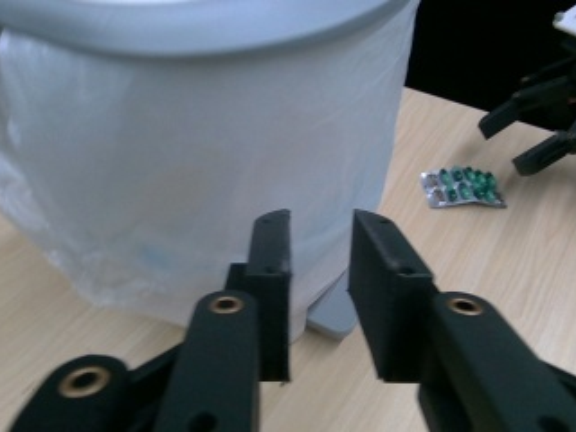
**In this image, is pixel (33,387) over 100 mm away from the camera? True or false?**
true

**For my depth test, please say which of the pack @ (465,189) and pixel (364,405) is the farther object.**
the pack @ (465,189)

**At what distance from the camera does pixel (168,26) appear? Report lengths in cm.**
12.7 cm

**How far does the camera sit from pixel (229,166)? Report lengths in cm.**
15.5 cm

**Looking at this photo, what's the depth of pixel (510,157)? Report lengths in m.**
0.468 m

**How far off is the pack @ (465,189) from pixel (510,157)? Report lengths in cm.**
10.6 cm

